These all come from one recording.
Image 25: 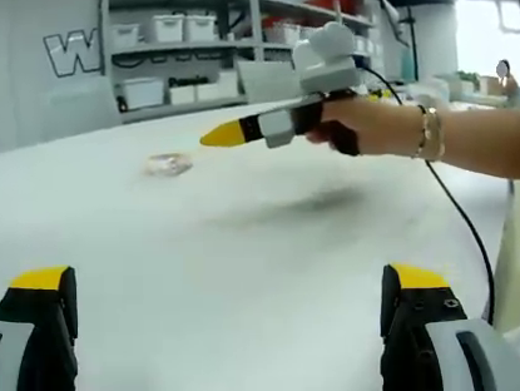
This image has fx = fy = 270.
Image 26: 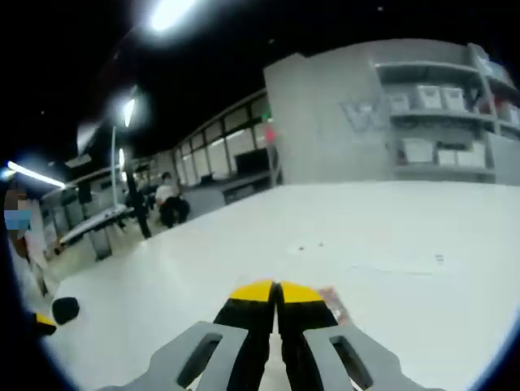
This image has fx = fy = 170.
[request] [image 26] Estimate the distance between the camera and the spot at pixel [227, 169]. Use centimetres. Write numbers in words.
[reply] four hundred sixty-four centimetres
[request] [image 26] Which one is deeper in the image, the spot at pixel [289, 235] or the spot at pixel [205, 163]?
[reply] the spot at pixel [205, 163]
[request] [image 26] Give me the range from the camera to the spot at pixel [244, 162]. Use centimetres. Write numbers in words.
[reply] three hundred eighty-two centimetres
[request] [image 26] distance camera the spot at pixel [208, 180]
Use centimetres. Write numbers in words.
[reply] two hundred sixty-six centimetres
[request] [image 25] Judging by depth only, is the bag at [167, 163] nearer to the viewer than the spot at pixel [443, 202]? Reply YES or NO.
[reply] NO
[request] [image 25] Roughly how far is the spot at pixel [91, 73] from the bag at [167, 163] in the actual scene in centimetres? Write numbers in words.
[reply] two hundred eighty-seven centimetres
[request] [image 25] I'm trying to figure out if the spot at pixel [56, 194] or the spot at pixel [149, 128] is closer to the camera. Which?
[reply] the spot at pixel [56, 194]
